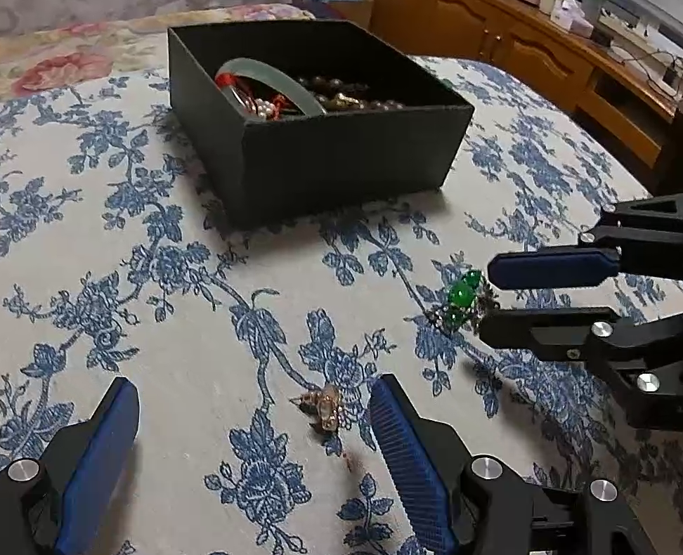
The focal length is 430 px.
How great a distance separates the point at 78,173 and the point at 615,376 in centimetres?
25.7

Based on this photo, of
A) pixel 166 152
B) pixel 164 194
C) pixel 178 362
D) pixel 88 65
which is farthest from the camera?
pixel 88 65

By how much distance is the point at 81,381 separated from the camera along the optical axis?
12.7 cm

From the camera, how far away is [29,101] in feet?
0.747

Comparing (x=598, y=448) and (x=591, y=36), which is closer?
(x=598, y=448)

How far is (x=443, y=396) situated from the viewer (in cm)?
16.0

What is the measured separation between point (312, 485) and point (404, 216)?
0.470 feet

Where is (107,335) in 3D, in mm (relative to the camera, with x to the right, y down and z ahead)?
(-85, 22, 141)

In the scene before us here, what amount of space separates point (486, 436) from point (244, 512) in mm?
93

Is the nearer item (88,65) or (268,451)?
(268,451)

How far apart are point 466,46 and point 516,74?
0.245 m

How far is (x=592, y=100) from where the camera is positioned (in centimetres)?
109.8

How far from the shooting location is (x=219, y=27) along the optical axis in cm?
22.2

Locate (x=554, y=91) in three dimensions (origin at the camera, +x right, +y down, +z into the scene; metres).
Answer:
(0.723, -0.585, 1.196)

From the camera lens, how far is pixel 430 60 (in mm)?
410

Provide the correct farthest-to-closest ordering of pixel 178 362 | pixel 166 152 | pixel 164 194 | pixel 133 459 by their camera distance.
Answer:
pixel 166 152 → pixel 164 194 → pixel 178 362 → pixel 133 459

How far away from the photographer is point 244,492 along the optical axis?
120 mm

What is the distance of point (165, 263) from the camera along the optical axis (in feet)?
0.554

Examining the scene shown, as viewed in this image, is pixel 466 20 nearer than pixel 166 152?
No

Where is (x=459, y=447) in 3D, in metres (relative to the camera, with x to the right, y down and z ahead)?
(0.028, 0.038, 0.091)

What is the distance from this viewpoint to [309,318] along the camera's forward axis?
16.9cm

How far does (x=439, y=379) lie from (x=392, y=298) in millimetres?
41

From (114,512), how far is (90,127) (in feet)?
0.724
